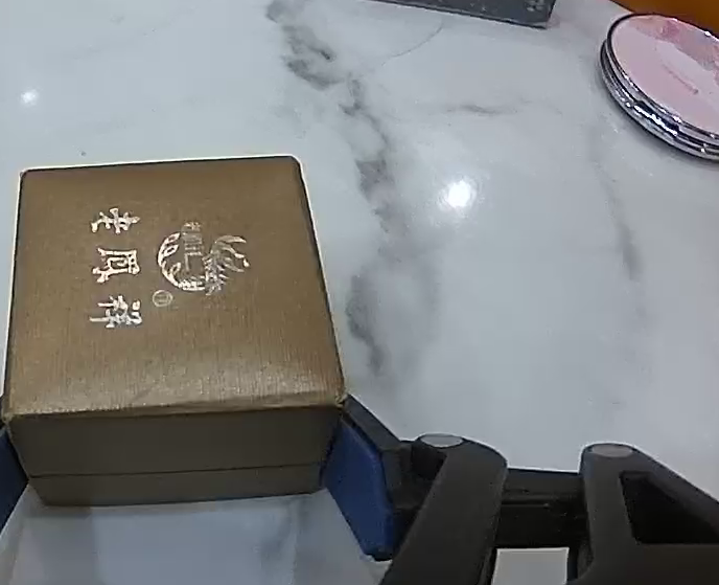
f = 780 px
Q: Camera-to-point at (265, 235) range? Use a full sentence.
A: Relative to the camera, the point at (265, 235) sits at a depth of 138 millimeters.
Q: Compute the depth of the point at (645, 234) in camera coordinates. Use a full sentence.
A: Seen from the camera, the point at (645, 234) lies at a depth of 223 millimeters.
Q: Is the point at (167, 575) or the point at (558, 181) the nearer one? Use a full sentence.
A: Of the point at (167, 575) and the point at (558, 181), the one in front from the camera's view is the point at (167, 575).
